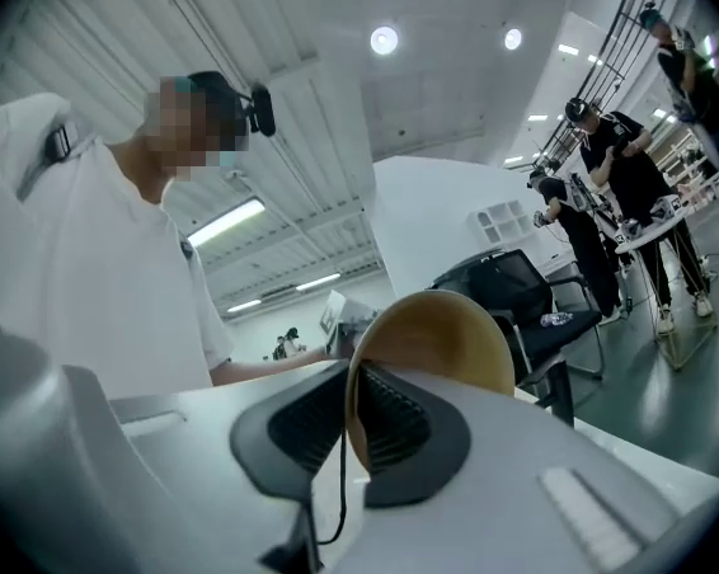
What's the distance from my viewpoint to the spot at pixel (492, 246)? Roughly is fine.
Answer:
roughly 2.50 m
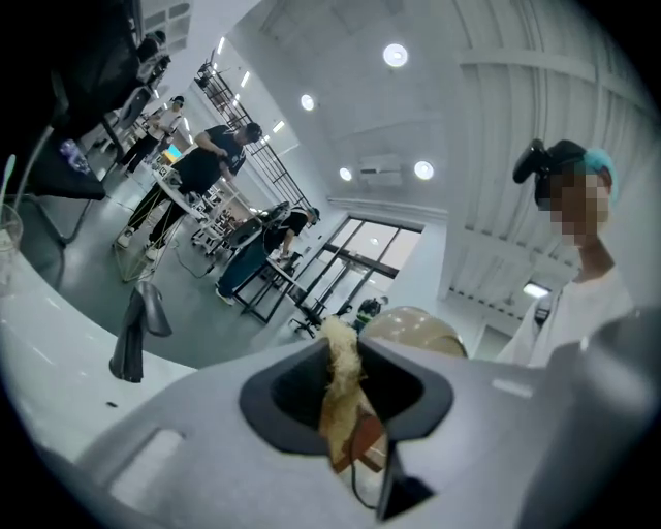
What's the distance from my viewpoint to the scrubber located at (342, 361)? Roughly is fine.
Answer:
roughly 0.10 m
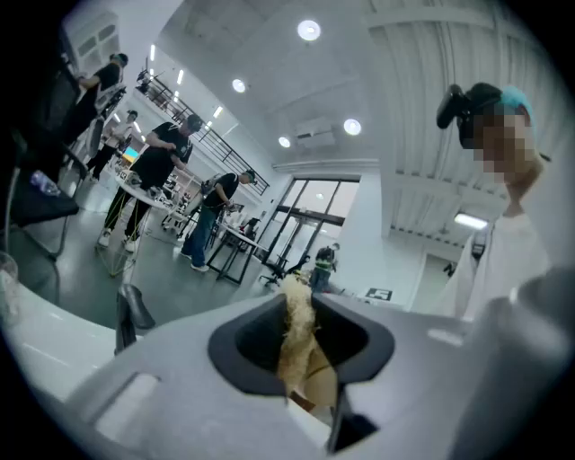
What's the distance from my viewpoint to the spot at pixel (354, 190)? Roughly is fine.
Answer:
roughly 5.06 m
